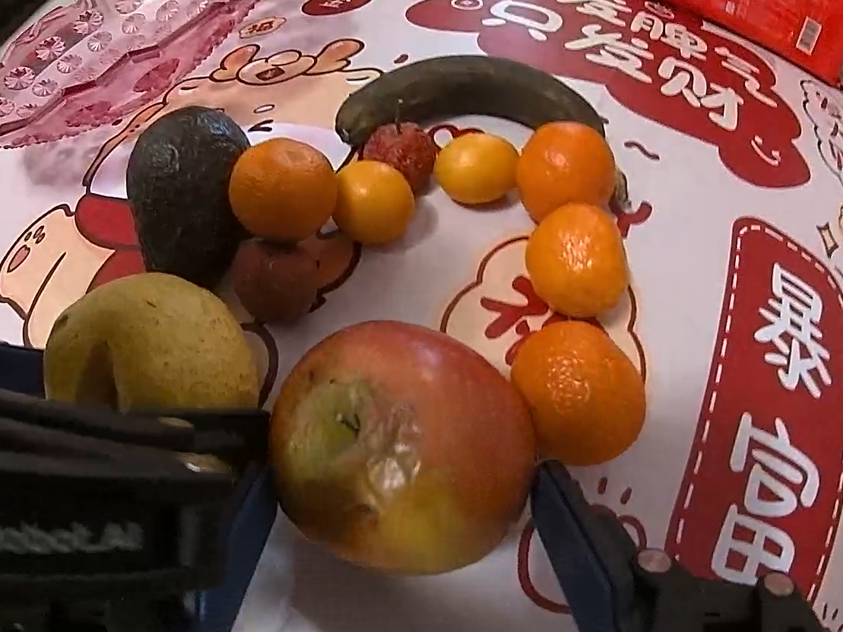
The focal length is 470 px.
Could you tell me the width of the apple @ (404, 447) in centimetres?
6.2
